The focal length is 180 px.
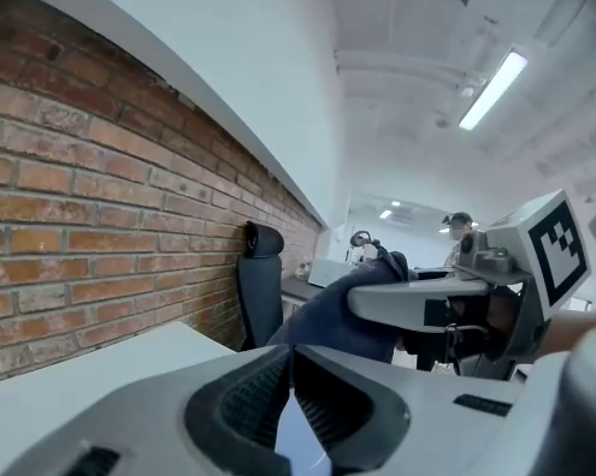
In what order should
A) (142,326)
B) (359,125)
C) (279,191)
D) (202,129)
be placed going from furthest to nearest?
(359,125)
(279,191)
(202,129)
(142,326)

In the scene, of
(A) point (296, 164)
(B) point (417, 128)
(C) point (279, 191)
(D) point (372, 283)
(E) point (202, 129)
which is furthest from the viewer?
(B) point (417, 128)

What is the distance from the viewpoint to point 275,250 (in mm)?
981

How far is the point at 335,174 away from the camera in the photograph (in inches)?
89.79

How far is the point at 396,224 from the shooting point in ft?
13.307

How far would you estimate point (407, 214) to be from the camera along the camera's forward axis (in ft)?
12.979

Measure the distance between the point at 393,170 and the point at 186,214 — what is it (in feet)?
10.190

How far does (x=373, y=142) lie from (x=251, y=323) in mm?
3244

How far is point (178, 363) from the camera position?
0.340 metres

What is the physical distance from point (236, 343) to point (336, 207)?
99.37 inches

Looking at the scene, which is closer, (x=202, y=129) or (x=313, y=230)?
(x=202, y=129)

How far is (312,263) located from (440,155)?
9.548 feet

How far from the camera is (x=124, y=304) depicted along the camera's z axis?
0.341m

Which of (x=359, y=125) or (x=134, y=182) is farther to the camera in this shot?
(x=359, y=125)

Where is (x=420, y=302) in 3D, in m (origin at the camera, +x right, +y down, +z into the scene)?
(0.080, 0.040, 0.102)

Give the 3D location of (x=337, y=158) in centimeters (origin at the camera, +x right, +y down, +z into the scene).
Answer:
(50.4, -101.9, 222.6)

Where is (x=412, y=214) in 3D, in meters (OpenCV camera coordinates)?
(2.671, -0.591, 3.925)

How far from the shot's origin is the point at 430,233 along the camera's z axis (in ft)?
12.701

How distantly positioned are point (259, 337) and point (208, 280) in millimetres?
335

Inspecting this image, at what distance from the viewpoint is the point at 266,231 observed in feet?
2.887

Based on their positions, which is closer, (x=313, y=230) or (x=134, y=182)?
(x=134, y=182)

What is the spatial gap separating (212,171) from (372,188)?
9.096ft

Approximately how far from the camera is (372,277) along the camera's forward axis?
139mm
